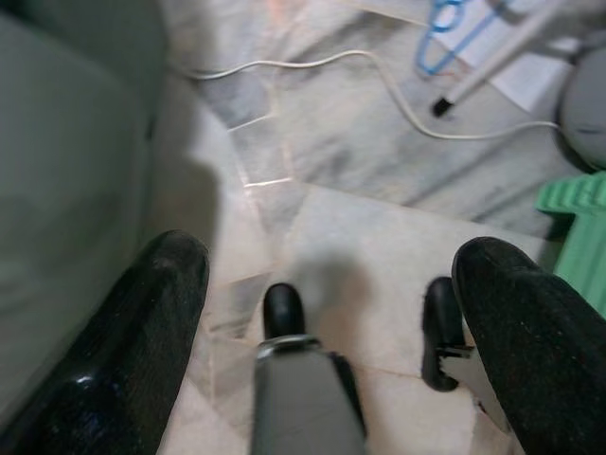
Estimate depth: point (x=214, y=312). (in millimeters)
665 millimeters
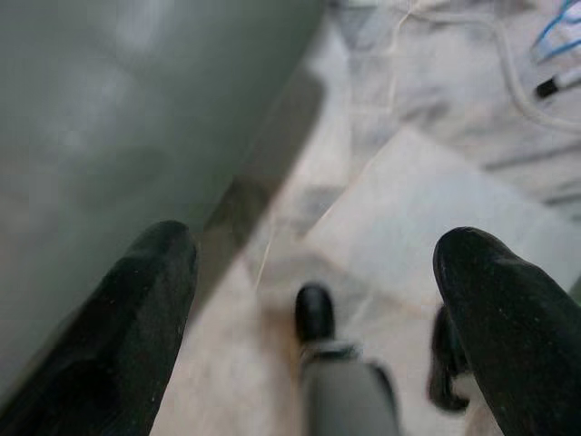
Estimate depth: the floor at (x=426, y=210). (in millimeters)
685 millimeters
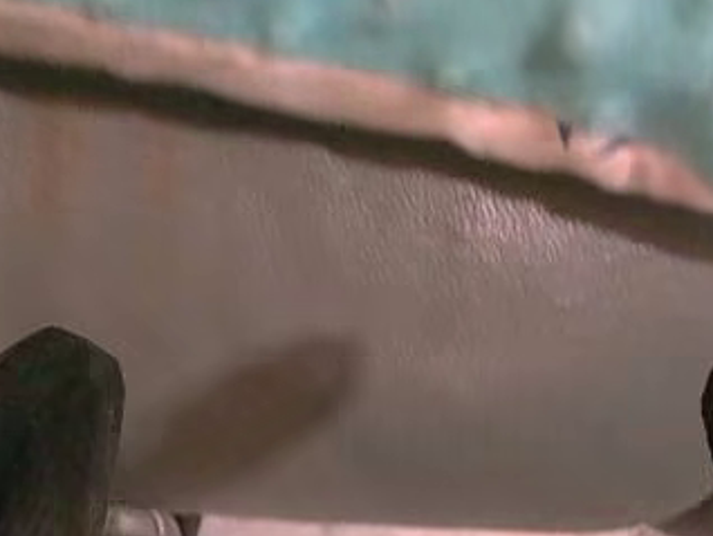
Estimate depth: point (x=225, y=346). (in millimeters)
187 millimeters
